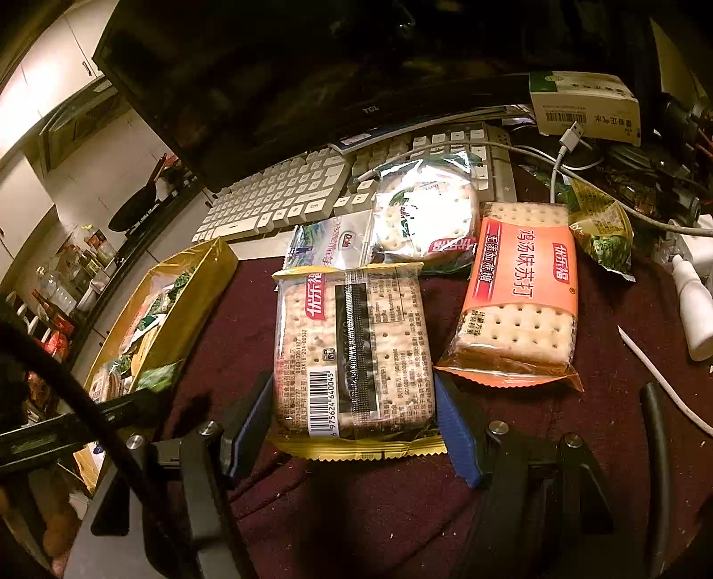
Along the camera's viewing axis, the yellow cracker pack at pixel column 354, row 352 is 10.7 centimetres out.
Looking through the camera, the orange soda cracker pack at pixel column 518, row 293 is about 10.5 centimetres away.
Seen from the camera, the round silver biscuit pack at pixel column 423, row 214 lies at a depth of 15.8 centimetres.
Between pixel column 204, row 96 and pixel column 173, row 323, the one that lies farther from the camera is pixel column 204, row 96.
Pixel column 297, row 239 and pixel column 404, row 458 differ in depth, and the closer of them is pixel column 404, row 458.
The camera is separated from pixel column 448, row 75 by 18.8 centimetres.
